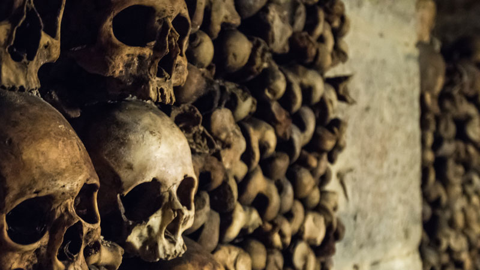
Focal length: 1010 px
I need the length of the skull nasal cavity located at (x=26, y=38).
The estimate for the length of the skull nasal cavity located at (x=26, y=38) is 3.9 cm.
How far should the jaws open to grab the skull eye socket located at (x=28, y=221)?
Side to side, the width of the skull eye socket located at (x=28, y=221) is about 4.1 cm.
Estimate the true distance between the skull eye socket located at (x=28, y=221) and the skull nasal cavity located at (x=26, y=38).
The distance separating the skull eye socket located at (x=28, y=221) and the skull nasal cavity located at (x=26, y=38) is roughly 13.3 cm.
What depth would a depth sensor at the camera report for the human skull located at (x=15, y=183)?
The human skull located at (x=15, y=183) lies at roughly 69.7 cm from the camera.
